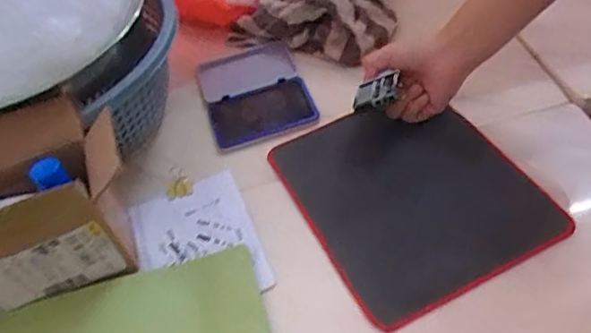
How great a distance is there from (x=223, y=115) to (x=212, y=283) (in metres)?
0.231

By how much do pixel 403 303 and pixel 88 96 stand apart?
367 mm

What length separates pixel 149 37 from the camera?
657 mm

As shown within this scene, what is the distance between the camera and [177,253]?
0.539 meters

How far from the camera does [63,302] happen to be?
49.7 centimetres

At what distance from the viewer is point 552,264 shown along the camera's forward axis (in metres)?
0.476

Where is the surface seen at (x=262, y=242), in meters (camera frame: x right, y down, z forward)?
(-0.032, 0.073, 0.537)

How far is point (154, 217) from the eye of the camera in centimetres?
57.3

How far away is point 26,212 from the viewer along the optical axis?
422 millimetres

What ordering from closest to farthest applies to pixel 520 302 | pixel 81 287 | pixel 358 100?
pixel 520 302, pixel 81 287, pixel 358 100

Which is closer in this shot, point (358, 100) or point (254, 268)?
point (254, 268)

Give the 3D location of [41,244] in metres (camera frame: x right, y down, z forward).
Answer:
(-0.213, 0.066, 0.465)

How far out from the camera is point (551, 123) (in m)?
0.584

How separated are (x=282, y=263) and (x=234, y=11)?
1.306 feet

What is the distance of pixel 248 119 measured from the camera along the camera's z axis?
0.662 meters

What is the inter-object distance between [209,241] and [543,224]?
313 mm

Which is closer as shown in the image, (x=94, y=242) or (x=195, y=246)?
(x=94, y=242)

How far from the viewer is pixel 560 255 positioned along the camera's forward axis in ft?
1.576

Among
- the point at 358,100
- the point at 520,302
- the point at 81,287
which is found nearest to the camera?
the point at 520,302

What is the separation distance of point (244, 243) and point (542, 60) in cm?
40.5

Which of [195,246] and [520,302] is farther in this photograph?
[195,246]

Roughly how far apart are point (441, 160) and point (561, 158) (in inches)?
4.44

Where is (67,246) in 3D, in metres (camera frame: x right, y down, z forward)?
(-0.196, 0.069, 0.477)
